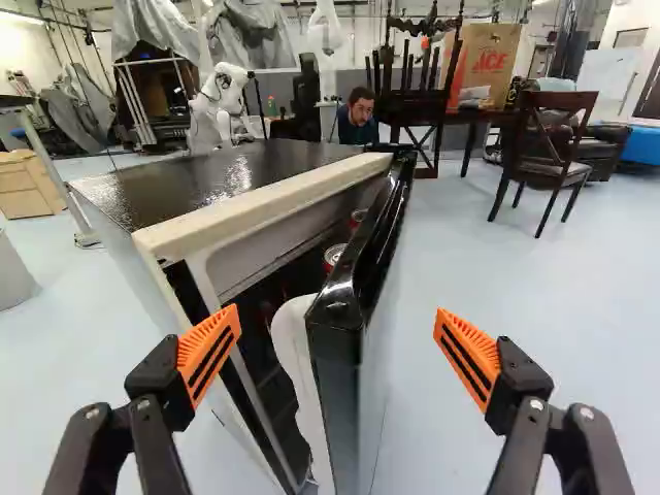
### Find the distance between the spot at pixel (357, 101) and the camera.
about 1.83 m

### Estimate the real-world distance between the spot at pixel (357, 101) and the spot at pixel (225, 233).
about 1.96 m

### Say the depth of the spot at pixel (281, 196).
about 0.29 m

### Which is at less depth: the spot at pixel (225, 233) or the spot at pixel (447, 286)?
the spot at pixel (225, 233)

### Depth ordering question: the spot at pixel (60, 167) in front of the spot at pixel (99, 259) relative to the camera? Yes or no?
no

### Find out if the spot at pixel (517, 138) is farther than 4 m from the camera
Yes or no?
no

### How distant is the spot at pixel (517, 138) from the spot at pixel (60, 167)?
about 7.40 m

